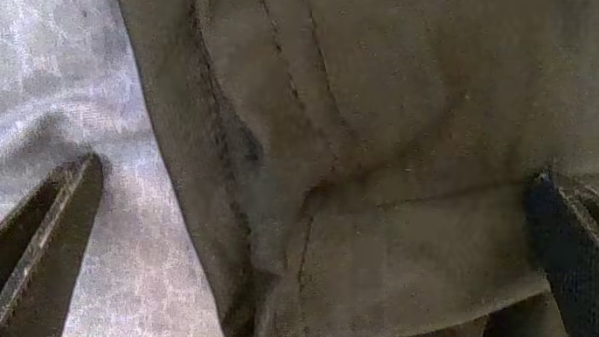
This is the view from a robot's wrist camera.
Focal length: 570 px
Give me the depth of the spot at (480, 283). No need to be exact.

0.09 m

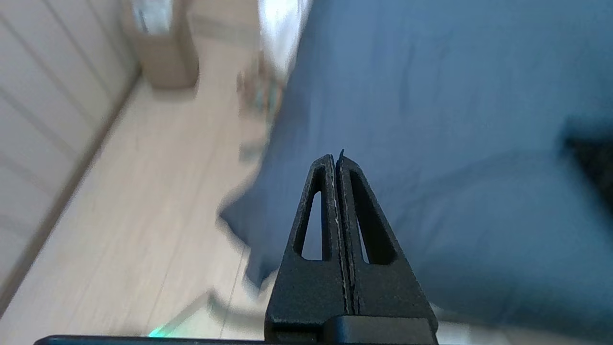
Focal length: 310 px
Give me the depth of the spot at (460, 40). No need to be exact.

0.54 m

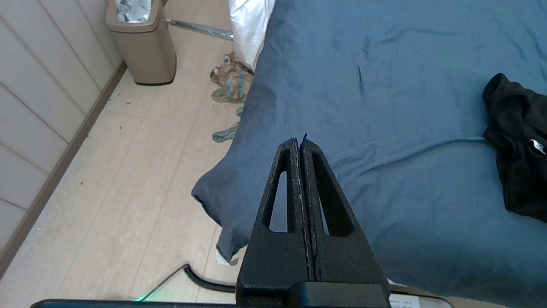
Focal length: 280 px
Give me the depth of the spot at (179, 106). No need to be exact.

1.15 m

